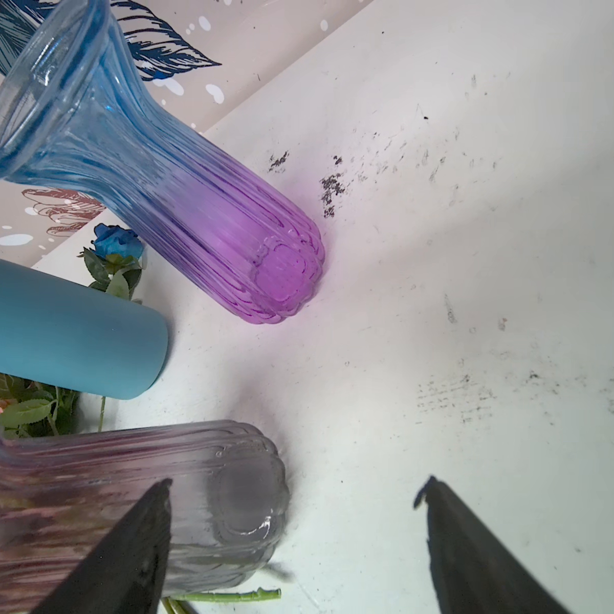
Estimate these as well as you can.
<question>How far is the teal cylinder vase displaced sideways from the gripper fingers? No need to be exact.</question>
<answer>Maybe 22 cm left.</answer>
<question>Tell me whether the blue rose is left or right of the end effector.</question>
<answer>I'd say left.</answer>
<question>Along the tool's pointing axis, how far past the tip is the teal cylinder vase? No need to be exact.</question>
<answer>Estimated 17 cm.</answer>
